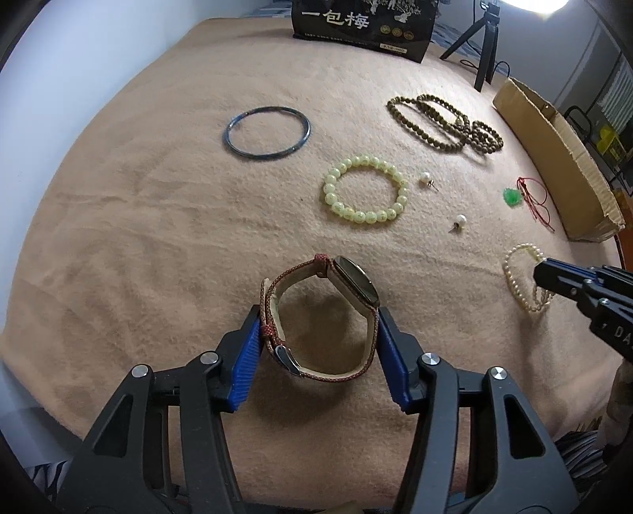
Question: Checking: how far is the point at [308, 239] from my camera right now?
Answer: 6 inches

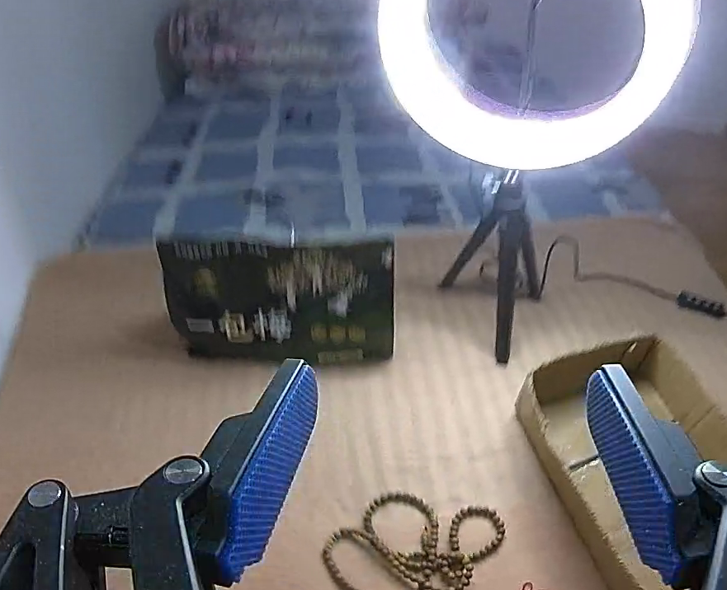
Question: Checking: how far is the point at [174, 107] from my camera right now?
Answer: 43 inches

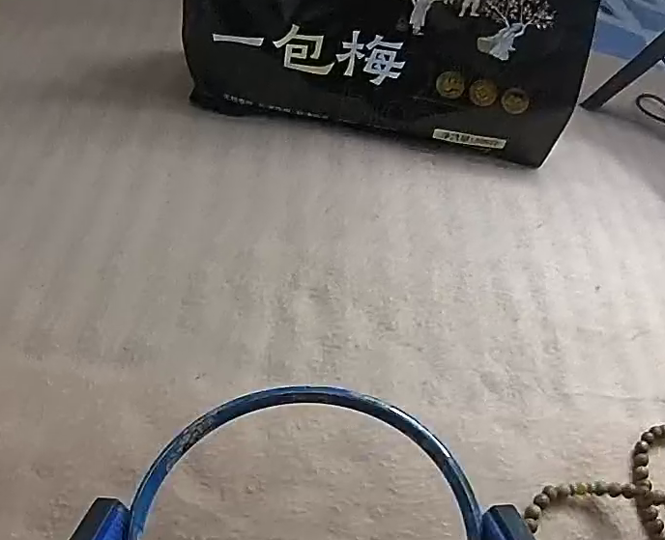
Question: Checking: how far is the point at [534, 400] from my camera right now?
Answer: 10 inches

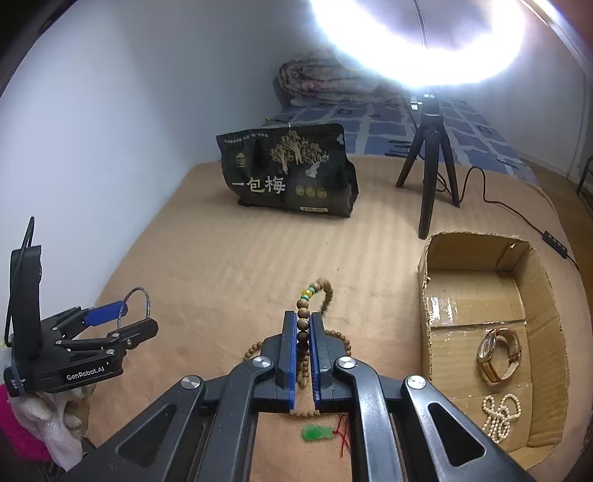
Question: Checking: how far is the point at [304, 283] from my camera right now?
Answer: 12 inches

